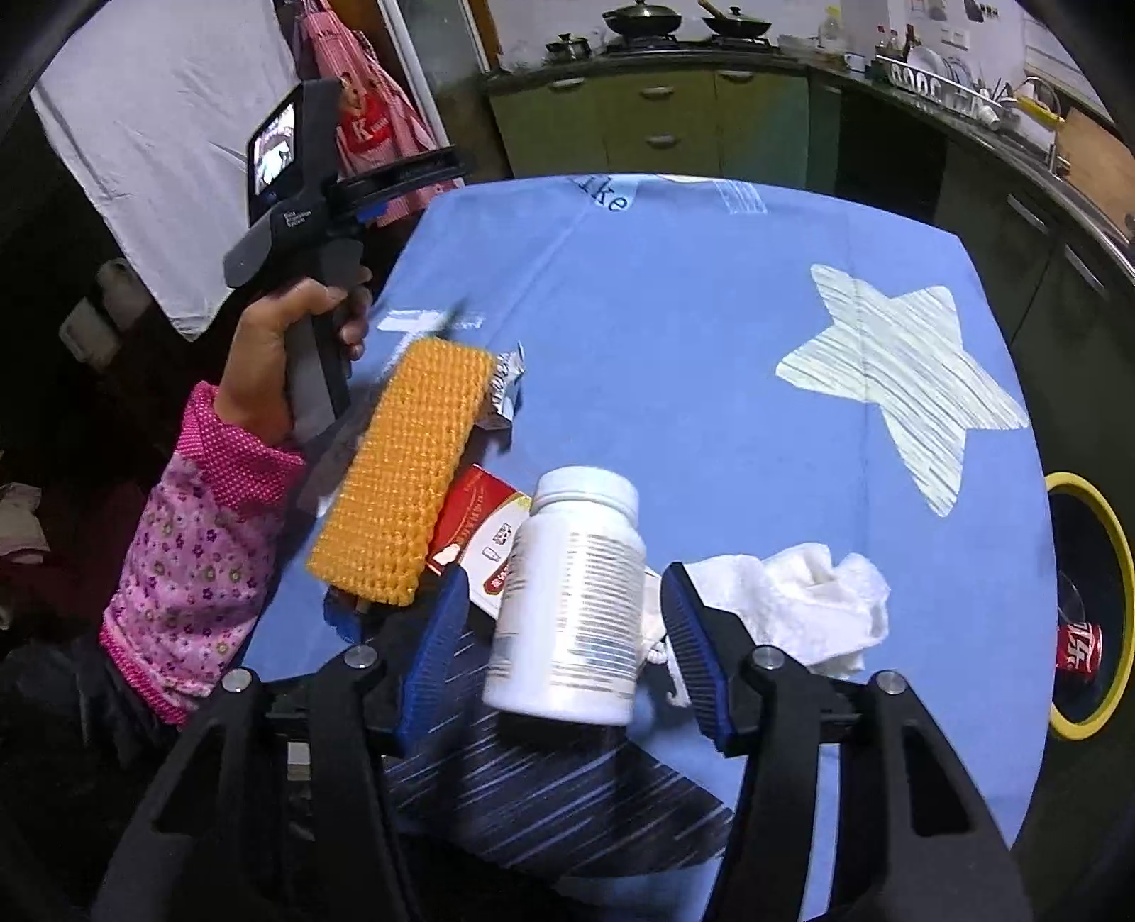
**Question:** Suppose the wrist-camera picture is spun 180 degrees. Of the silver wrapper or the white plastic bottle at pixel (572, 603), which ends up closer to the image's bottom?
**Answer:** the silver wrapper

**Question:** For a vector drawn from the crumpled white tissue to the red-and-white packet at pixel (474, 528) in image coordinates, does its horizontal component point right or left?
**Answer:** left

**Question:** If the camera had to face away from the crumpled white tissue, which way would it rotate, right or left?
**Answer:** left

